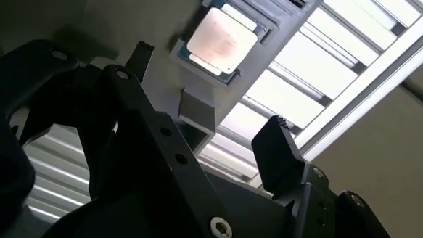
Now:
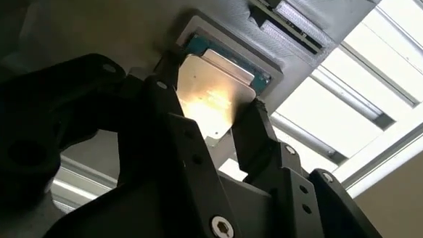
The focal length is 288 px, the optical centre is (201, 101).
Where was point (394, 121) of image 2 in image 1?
[366, 67]
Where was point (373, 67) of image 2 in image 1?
[347, 23]
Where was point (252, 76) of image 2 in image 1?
[255, 25]
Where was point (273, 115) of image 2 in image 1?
[273, 64]
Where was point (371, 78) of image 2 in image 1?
[346, 31]
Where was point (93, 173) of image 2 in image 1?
hidden
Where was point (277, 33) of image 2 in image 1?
out of view
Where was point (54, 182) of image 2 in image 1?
hidden
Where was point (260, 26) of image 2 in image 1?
out of view
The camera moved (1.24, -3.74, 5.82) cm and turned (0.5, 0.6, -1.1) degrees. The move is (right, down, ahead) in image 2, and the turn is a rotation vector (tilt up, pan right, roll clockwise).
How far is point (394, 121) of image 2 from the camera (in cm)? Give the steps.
Match in image 1: (366, 67)
Lens distortion: small
Without the rotation = (366, 67) rotated by (-0.5, -0.6, 1.1) degrees = (362, 73)
Shift in y = 73 - 121 = -48 px
Pixels from centre = 73 - 101 = -28 px
Depth = (focal length * move down - pixels from centre * move ahead) / shift = (288 * (-3.74) - (-28) * 5.82) / (-48) = (-1077.12 - (-162.96)) / (-48) = -914.16 / (-48) = 19.0 cm
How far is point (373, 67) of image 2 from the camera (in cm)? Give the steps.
Match in image 1: (347, 23)
Lens distortion: small
Without the rotation = (347, 23) rotated by (-0.5, -0.6, 1.1) degrees = (344, 29)
Shift in y = 29 - 67 = -38 px
Pixels from centre = 29 - 101 = -72 px
Depth = (focal length * move down - pixels from centre * move ahead) / shift = (288 * (-3.74) - (-72) * 5.82) / (-38) = (-1077.12 - (-419.04)) / (-38) = -658.08 / (-38) = 17.3 cm
